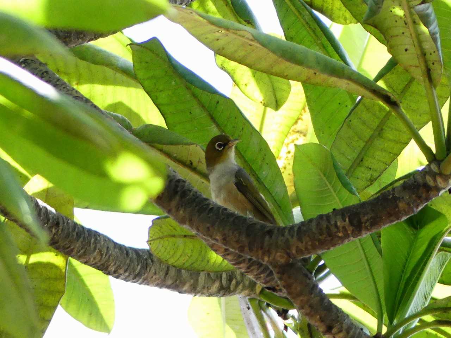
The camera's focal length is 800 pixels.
Q: Between the small bird and point x=96, y=252, what's closest to the camera?
A: point x=96, y=252
Q: Between point x=421, y=18 and point x=98, y=82, what's closest to the camera?
A: point x=421, y=18
Q: Can you estimate how far point x=98, y=82 is from point x=421, y=18 in mm? Just the number.
A: 280
